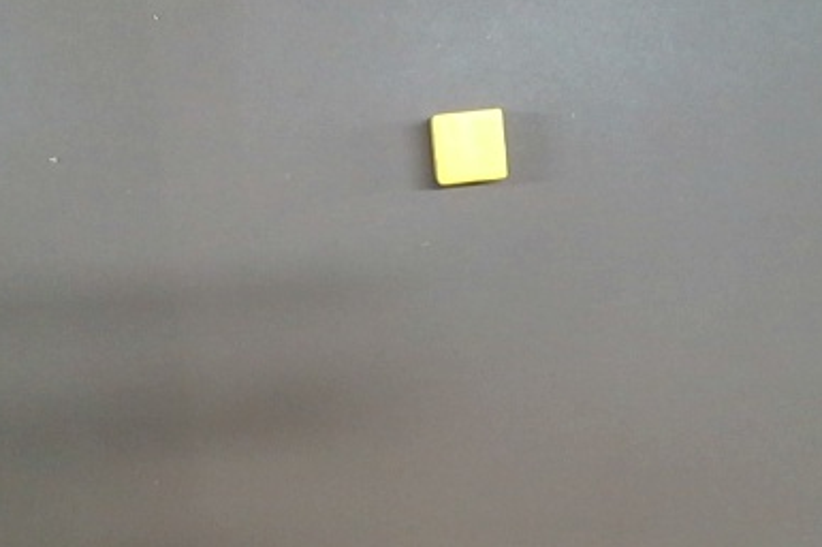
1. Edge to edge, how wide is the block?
5.2 cm
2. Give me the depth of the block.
60.0 cm
